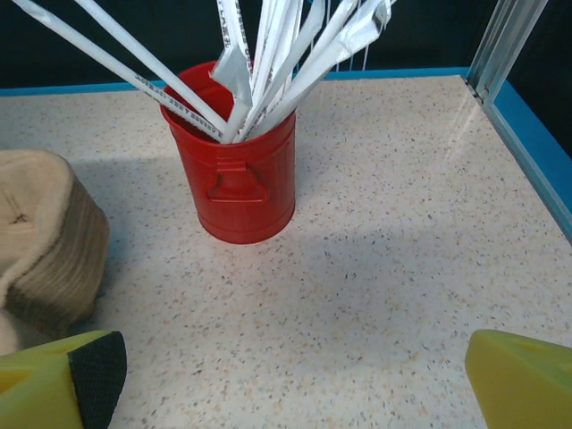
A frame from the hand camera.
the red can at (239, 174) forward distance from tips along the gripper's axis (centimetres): 15.1
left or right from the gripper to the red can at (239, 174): left
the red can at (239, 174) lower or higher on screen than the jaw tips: higher
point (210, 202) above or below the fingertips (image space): above
